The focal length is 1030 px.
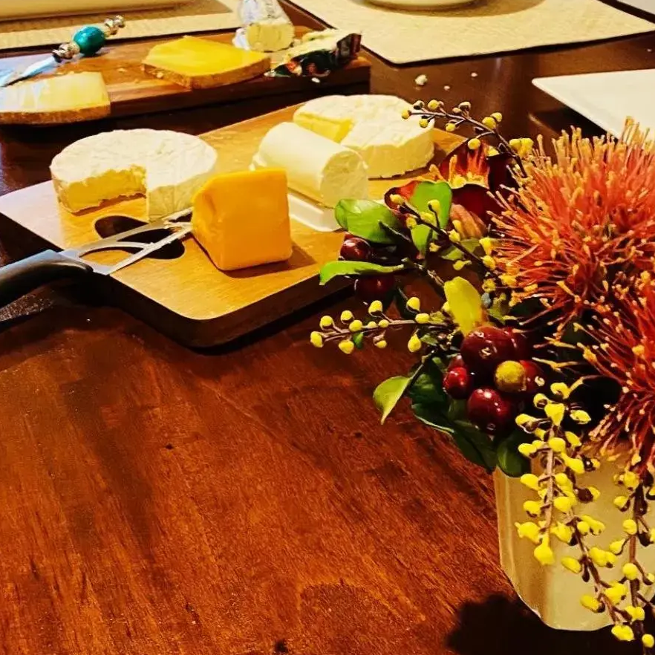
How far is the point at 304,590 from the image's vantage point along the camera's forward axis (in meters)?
0.56

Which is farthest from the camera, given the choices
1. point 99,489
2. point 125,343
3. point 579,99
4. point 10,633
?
point 579,99

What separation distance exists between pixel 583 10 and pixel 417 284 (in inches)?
33.5

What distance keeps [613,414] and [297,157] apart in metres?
0.51

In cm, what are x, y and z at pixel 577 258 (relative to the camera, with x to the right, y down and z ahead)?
(10, -3, 42)

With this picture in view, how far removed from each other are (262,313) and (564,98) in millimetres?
508

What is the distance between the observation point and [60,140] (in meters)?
1.07

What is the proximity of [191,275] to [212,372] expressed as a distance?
0.31ft

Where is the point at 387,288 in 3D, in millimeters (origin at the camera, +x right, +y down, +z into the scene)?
(30, -20, 522)

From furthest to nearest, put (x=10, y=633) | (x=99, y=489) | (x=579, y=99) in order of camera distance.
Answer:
(x=579, y=99), (x=99, y=489), (x=10, y=633)

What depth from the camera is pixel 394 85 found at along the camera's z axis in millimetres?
1210

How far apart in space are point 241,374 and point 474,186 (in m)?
0.27

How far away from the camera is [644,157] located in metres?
0.44

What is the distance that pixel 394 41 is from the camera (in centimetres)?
134

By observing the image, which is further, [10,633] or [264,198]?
[264,198]

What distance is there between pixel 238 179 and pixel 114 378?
172 mm

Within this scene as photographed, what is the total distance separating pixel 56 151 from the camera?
1.04m

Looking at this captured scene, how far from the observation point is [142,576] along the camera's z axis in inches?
22.4

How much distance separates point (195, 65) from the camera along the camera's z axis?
3.76ft

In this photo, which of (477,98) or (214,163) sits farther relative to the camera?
(477,98)

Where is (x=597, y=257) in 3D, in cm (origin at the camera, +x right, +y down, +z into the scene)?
(11, -3, 42)

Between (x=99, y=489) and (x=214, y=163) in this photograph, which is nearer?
(x=99, y=489)

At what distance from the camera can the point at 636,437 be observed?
15.8 inches
